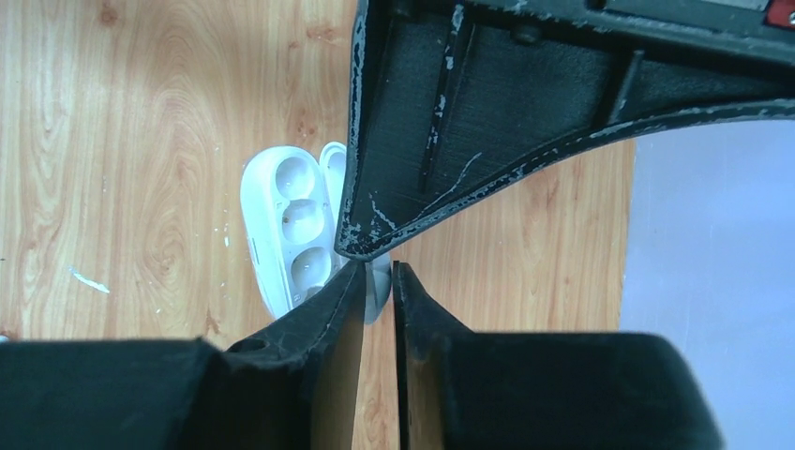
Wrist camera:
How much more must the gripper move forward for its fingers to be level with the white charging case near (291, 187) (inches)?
0.3 inches forward.
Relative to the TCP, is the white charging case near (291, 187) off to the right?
No.
